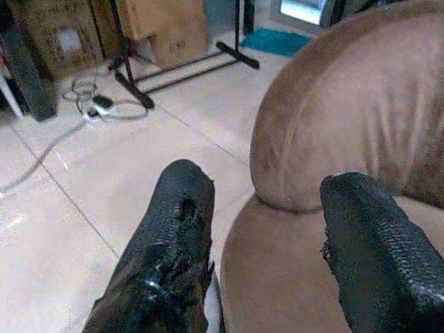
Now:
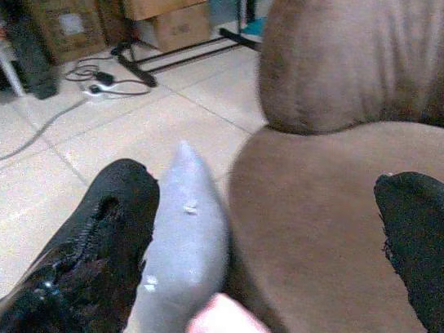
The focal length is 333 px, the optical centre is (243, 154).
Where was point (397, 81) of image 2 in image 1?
[382, 164]
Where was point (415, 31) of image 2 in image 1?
[399, 124]
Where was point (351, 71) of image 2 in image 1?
[338, 161]
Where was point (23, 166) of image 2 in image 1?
[25, 198]
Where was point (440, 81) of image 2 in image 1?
[421, 166]
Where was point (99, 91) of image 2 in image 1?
[98, 115]
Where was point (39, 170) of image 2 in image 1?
[41, 203]
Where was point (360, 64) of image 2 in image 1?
[347, 154]
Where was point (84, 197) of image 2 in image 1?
on the gripper
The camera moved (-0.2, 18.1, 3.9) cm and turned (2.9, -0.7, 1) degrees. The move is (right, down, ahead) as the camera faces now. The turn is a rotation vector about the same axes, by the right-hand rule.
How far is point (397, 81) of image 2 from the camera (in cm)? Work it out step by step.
Same point in image 1: (382, 164)
Lens distortion: small
With the camera's turn undone = (382, 164) rotated by (-2.9, 0.7, -1) degrees = (387, 179)
Parallax in y = 179 - 81 = 98 px
Pixels from centre = 179 - 154 = 25 px
Depth = (focal length * move down - pixels from centre * move ahead) / parallax = (333 * 18.1 - 25 * 3.9) / 98 = (6027.3 - 97.5) / 98 = 5929.8 / 98 = 60.5 cm
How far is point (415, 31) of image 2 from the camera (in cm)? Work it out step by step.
Same point in image 1: (399, 124)
Lens distortion: small
With the camera's turn undone = (399, 124) rotated by (-2.9, 0.7, -1) degrees = (403, 138)
Parallax in y = 138 - 31 = 107 px
Pixels from centre = 138 - 154 = -16 px
Depth = (focal length * move down - pixels from centre * move ahead) / parallax = (333 * 18.1 - (-16) * 3.9) / 107 = (6027.3 - (-62.4)) / 107 = 6089.7 / 107 = 56.9 cm
